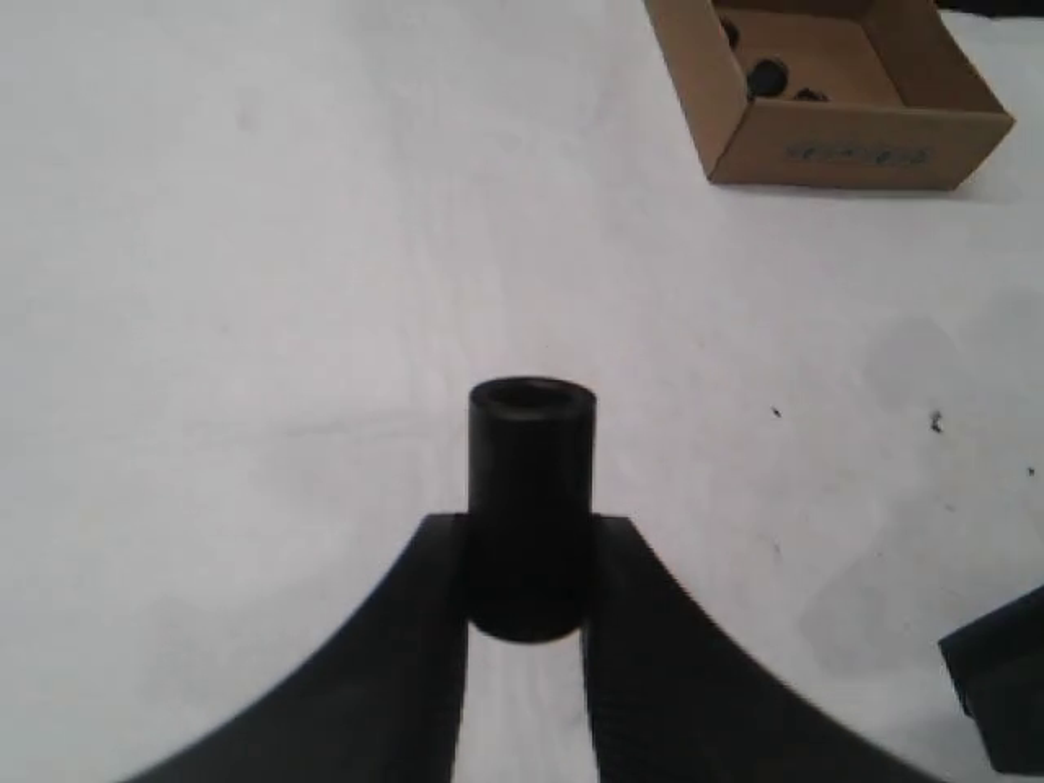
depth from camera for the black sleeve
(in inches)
4.3
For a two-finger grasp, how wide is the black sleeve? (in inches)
0.7
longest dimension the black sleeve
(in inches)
1.5
